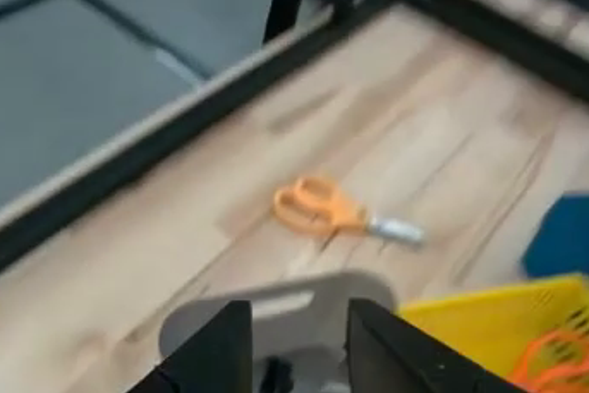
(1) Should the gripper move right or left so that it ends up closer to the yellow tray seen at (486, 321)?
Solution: right
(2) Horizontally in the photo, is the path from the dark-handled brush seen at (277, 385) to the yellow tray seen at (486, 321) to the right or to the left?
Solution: right
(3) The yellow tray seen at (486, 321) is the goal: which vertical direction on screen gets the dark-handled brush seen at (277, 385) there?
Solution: up
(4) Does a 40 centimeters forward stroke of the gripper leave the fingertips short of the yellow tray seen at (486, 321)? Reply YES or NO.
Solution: NO
